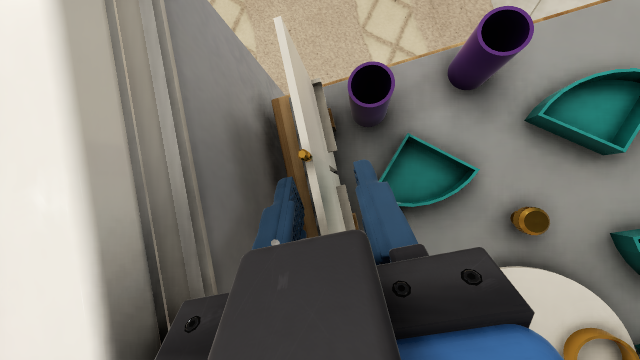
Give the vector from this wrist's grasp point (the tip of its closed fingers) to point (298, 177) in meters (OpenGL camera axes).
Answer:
(-0.034, 0.008, -0.161)

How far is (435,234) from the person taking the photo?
0.279 meters

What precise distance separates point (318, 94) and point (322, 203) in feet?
0.480

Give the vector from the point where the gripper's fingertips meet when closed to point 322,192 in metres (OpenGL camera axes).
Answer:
(-0.003, -0.004, 0.007)

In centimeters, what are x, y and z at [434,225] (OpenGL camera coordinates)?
(13.5, -5.4, -28.0)

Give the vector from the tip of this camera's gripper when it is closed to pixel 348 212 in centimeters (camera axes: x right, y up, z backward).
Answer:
(2.4, -2.8, -7.8)

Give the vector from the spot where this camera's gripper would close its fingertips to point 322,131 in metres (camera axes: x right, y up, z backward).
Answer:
(-0.002, 0.053, -0.078)

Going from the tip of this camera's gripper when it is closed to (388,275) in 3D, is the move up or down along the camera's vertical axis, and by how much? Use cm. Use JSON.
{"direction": "down", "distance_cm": 2.3}

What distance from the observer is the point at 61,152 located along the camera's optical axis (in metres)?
0.068

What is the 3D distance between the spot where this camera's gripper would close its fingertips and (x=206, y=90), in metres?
0.144

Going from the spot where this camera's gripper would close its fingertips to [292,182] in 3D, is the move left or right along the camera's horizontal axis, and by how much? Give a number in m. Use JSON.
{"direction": "left", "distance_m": 0.022}

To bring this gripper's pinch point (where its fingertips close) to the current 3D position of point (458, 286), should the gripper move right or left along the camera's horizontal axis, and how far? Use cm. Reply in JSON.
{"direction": "right", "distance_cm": 3.0}

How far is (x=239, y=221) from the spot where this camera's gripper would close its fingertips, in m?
0.100

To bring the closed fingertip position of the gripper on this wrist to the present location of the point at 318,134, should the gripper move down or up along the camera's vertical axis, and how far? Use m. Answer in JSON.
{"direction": "up", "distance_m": 0.043}

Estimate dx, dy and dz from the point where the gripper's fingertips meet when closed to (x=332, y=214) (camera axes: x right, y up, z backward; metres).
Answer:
(0.004, -0.021, -0.014)

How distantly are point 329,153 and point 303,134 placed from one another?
0.110 m

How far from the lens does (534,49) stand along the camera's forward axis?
26.8 cm

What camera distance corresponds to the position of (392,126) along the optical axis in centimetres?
29.2

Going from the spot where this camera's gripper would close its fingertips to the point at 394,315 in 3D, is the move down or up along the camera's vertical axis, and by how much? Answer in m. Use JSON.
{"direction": "down", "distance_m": 0.029}

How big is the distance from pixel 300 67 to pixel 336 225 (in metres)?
0.126
